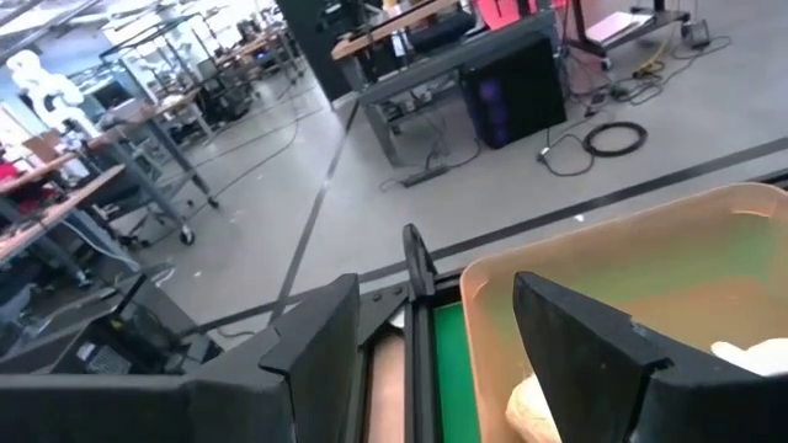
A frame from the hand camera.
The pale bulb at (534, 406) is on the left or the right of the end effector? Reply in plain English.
Going by the photo, right.
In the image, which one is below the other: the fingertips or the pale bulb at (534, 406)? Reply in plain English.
In the image, the pale bulb at (534, 406) is below the fingertips.
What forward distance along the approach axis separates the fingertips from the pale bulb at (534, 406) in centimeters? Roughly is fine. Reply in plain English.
7 cm in the pointing direction.
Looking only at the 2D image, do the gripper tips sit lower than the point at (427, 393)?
No.
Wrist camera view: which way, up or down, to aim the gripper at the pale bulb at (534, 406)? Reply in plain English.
Head down to aim at the pale bulb at (534, 406).
